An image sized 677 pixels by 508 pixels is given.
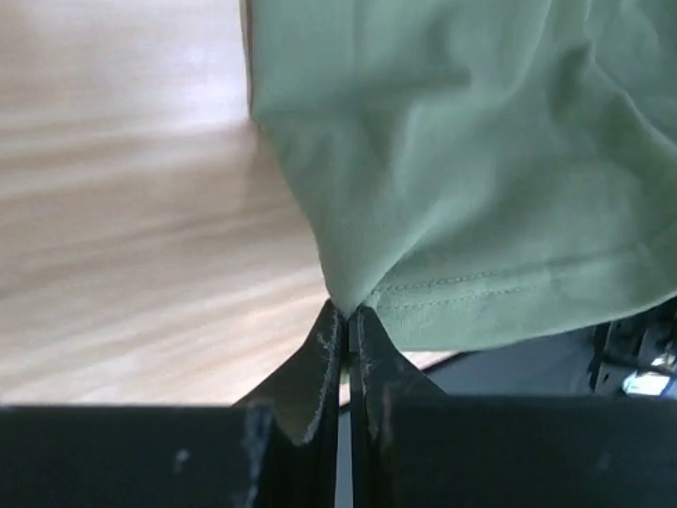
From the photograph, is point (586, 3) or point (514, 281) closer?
point (514, 281)

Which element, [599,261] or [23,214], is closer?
[23,214]

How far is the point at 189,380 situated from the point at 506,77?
163 mm

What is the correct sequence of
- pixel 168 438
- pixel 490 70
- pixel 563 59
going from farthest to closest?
pixel 563 59, pixel 490 70, pixel 168 438

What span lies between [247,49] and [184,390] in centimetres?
11.6

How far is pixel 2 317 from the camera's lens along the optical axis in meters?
0.154

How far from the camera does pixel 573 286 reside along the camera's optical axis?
0.186 m

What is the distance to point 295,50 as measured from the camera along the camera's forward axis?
168mm

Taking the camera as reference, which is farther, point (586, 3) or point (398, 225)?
point (586, 3)

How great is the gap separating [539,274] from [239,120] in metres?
0.107

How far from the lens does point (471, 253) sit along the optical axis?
0.538ft

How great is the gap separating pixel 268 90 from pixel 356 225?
52 millimetres

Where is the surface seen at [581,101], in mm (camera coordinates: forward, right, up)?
(219, 99, 63)

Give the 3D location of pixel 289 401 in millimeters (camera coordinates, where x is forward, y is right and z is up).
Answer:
(82, -7, -22)

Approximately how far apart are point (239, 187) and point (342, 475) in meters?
0.112

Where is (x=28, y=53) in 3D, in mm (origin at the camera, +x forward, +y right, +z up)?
(135, -75, 49)

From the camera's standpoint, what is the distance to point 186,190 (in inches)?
6.65

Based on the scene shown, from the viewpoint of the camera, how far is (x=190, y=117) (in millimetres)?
162

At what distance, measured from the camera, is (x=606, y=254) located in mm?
191

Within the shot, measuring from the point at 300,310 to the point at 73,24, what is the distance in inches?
4.69

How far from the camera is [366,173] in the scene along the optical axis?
0.170 meters

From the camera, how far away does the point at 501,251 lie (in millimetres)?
168

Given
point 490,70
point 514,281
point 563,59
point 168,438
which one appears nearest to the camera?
point 168,438
